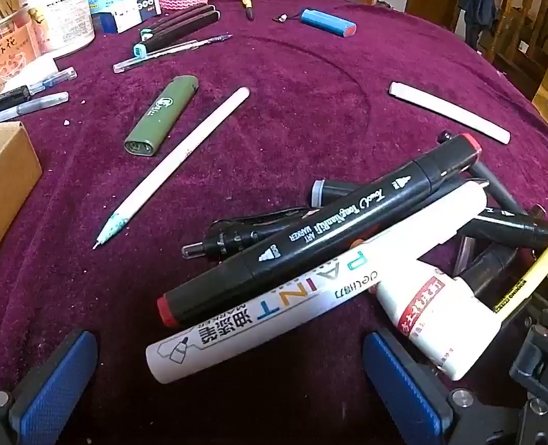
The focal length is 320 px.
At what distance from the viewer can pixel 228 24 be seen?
0.324 metres

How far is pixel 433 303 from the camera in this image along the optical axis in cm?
9.3

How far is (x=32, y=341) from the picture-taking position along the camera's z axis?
9.2 centimetres

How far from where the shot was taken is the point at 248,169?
0.537ft

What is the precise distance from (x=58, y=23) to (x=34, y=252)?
0.282 m

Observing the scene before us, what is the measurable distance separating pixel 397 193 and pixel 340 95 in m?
0.153

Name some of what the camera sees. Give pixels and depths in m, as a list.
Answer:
- purple velvet tablecloth (309, 87): 0.230 m
- white paint marker (313, 291): 0.095 m
- black red-capped art marker (319, 232): 0.102 m
- white tube (435, 321): 0.090 m

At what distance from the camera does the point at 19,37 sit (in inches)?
7.26

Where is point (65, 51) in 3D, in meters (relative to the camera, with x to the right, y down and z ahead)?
(-0.224, -0.199, 0.257)

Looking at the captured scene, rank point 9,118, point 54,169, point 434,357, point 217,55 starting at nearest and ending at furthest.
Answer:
point 434,357 → point 54,169 → point 9,118 → point 217,55

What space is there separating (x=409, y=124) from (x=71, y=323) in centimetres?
24.6

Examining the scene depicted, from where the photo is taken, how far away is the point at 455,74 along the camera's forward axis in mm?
324

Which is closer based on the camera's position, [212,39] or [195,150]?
[195,150]

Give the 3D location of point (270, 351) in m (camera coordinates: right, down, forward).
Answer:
(0.000, 0.047, 0.108)

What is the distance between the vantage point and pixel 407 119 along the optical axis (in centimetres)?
22.1

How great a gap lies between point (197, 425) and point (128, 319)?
1.91 inches

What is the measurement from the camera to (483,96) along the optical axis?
0.297m

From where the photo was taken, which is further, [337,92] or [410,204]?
[337,92]
